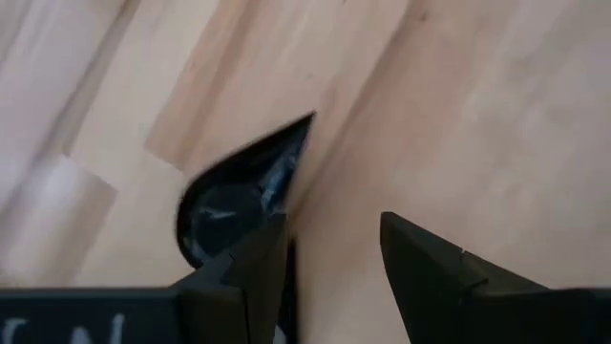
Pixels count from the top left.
Moving straight along its axis, the tool tip reaches the level of the glossy black teardrop-shaped mini plate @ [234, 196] after 42 mm.
The lateral offset of the glossy black teardrop-shaped mini plate from the gripper fingertips is 46 mm left.
